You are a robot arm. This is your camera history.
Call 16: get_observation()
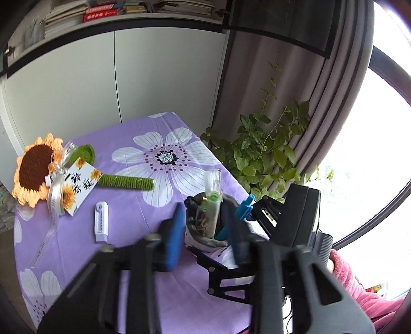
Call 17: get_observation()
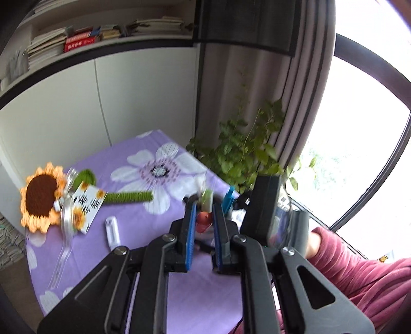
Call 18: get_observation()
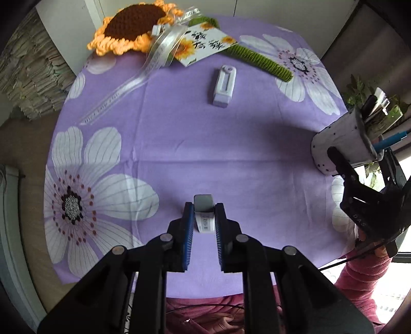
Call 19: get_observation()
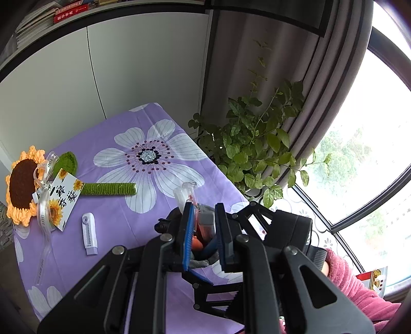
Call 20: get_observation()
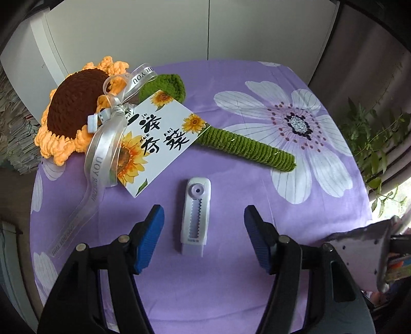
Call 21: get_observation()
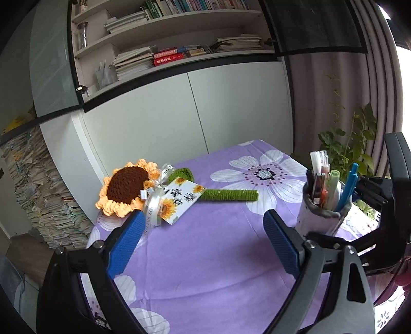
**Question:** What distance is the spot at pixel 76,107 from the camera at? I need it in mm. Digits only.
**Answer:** 476

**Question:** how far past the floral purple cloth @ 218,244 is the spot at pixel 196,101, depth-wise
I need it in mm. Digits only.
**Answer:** 416

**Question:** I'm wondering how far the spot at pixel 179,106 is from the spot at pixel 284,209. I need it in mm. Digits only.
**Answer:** 582

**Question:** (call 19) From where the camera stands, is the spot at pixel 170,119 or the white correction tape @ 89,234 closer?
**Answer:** white correction tape @ 89,234

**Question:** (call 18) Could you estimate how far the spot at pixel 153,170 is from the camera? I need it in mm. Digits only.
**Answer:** 164

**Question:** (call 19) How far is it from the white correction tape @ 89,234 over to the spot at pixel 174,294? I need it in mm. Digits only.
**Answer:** 175

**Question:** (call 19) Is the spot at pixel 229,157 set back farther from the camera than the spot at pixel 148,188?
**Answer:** yes

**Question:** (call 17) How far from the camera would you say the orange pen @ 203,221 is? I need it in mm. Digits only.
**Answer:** 118

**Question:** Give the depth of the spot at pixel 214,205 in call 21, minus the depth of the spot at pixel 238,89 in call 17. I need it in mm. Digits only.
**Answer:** -396

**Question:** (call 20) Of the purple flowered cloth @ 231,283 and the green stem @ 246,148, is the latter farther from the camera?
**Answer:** yes

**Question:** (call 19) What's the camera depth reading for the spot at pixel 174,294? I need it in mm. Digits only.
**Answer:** 181

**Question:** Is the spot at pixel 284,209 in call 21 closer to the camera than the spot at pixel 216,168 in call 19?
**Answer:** yes

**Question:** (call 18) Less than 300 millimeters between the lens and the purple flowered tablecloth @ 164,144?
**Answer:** yes

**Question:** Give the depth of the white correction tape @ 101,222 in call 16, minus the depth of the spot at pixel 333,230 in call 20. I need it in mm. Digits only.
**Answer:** 75

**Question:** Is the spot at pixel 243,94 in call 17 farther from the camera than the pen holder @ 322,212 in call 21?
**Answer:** yes

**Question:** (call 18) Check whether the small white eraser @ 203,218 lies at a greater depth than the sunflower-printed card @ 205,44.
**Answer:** no

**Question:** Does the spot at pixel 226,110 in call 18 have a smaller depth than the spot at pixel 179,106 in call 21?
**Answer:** yes

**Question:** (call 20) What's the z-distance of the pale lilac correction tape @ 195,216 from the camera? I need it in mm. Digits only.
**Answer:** 143

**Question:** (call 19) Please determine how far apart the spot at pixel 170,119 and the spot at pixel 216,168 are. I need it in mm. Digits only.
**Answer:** 201

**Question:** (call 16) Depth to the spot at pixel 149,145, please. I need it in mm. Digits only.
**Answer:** 388

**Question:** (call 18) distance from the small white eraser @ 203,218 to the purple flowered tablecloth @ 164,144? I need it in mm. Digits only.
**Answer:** 95

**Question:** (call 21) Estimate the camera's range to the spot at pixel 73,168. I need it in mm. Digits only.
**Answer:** 565

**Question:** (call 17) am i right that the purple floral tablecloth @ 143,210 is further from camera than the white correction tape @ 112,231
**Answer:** yes

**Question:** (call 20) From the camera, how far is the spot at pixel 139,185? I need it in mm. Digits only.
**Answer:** 143

